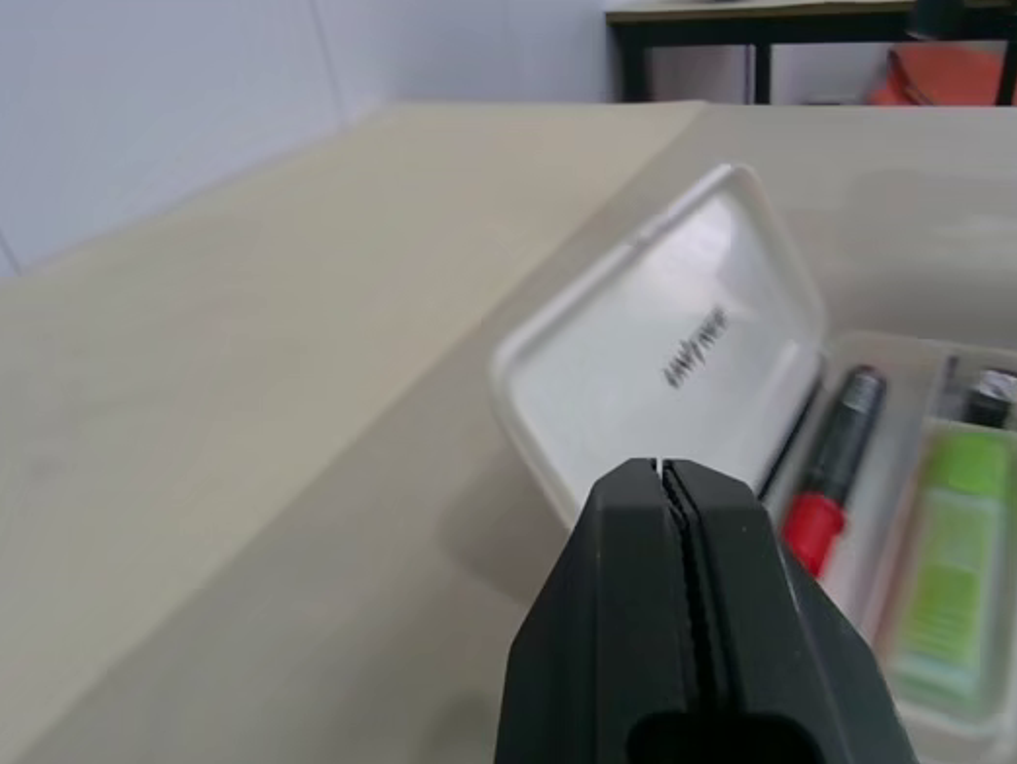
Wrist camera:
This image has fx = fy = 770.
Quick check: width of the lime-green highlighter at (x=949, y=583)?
0.027 m

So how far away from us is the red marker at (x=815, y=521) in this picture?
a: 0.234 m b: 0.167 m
a

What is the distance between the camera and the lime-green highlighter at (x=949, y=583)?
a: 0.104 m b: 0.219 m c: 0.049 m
b

